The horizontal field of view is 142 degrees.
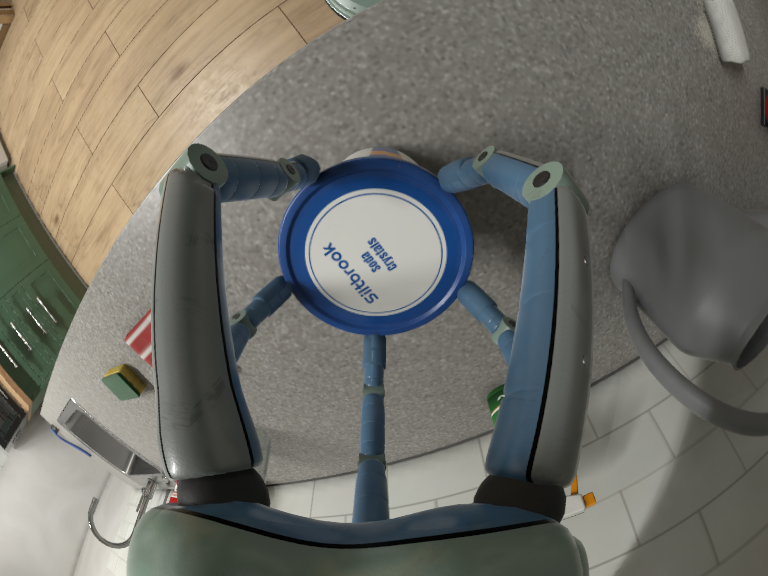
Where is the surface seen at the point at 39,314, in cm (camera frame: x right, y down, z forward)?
(-197.9, 15.2, 96.9)

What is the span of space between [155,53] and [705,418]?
5.857 feet

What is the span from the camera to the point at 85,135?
91.4cm

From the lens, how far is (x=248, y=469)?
38 mm

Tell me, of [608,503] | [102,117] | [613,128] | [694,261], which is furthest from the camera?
[102,117]

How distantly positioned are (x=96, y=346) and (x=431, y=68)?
700 mm

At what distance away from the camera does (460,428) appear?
50.0 centimetres

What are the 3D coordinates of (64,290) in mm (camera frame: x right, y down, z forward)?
(-1981, 15, 1183)

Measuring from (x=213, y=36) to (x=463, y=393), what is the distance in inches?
56.37

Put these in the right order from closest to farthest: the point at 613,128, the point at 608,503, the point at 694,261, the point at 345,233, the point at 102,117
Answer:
the point at 345,233, the point at 694,261, the point at 613,128, the point at 608,503, the point at 102,117

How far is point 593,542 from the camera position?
257 millimetres

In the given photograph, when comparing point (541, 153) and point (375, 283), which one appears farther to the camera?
point (541, 153)

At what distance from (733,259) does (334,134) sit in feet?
1.312

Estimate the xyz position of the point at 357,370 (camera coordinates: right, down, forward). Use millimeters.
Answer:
(-36, 113, 413)

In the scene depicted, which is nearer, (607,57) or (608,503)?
(607,57)

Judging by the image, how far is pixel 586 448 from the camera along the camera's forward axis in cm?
37.8

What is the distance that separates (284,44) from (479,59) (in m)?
1.043

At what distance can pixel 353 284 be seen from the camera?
0.178m

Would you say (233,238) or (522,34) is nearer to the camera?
(522,34)

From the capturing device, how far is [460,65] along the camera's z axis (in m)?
0.218

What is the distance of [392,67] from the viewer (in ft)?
0.724

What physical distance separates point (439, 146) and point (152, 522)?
0.296 meters

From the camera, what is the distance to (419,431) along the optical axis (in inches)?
19.72
